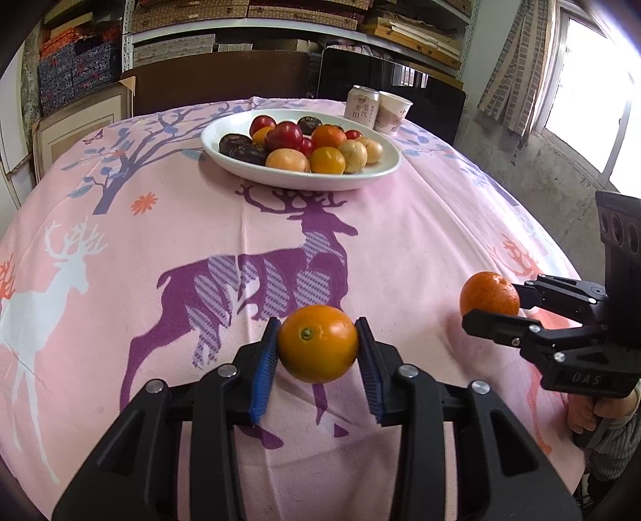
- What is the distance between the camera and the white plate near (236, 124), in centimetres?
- 31.5 cm
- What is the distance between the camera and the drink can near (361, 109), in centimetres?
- 40.3 cm
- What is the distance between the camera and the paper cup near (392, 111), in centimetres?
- 40.9 cm
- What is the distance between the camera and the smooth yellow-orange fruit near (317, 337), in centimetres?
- 9.6 cm
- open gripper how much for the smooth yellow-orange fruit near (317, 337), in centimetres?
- 3.5 cm
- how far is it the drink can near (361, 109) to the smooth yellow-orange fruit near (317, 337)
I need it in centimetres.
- 45.6 cm
